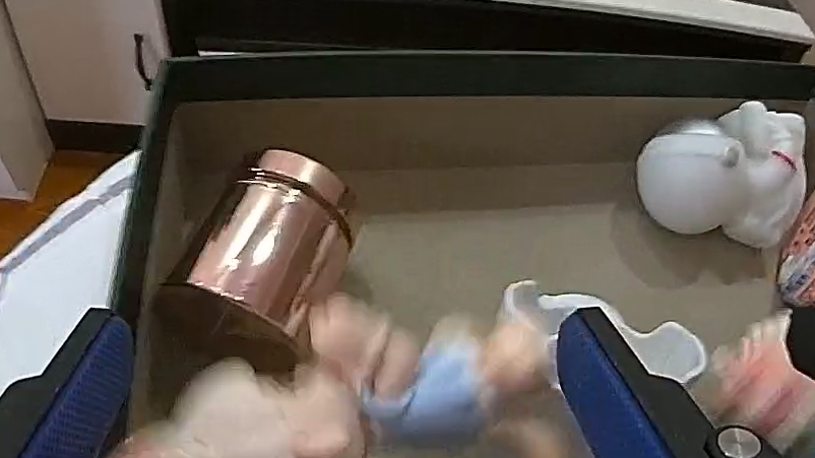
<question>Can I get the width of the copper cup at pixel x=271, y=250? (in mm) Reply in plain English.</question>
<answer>The true width of the copper cup at pixel x=271, y=250 is 38 mm.</answer>
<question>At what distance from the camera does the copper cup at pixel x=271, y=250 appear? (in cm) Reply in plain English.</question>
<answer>The estimated depth of the copper cup at pixel x=271, y=250 from the camera is 16.3 cm.</answer>
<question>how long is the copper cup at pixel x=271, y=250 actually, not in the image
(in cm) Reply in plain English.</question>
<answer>The longest measurement of the copper cup at pixel x=271, y=250 is around 6.4 cm.</answer>
